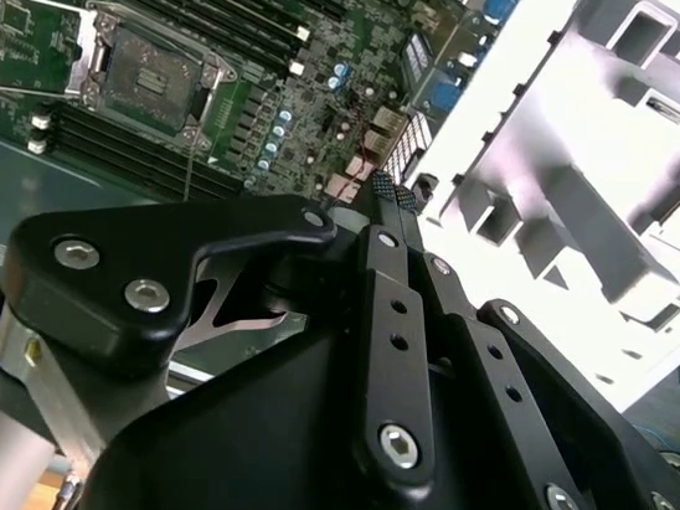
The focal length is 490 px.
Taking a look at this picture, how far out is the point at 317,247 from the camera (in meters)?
0.109

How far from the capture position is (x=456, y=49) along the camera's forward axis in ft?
0.694

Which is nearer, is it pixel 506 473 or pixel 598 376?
pixel 506 473

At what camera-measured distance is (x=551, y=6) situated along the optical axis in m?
0.164

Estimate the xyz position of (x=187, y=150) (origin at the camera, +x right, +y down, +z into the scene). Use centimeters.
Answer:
(-11.2, -7.7, 36.0)

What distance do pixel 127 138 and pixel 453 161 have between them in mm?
259

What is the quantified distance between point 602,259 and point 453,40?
0.167 metres

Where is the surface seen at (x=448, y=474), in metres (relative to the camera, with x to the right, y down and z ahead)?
(0.016, 0.032, 0.072)

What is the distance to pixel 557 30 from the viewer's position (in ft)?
1.060

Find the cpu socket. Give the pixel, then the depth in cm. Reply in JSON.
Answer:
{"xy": [149, 67], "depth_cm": 32.6}

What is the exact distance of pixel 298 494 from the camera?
0.198ft

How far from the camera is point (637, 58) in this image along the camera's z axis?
11.55 inches

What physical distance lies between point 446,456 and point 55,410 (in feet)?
0.193

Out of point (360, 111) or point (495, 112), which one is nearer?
point (495, 112)

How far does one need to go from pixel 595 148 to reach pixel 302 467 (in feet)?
1.217

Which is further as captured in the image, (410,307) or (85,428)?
(410,307)

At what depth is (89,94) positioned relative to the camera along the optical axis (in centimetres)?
33.6

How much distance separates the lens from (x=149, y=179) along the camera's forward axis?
37.3 centimetres
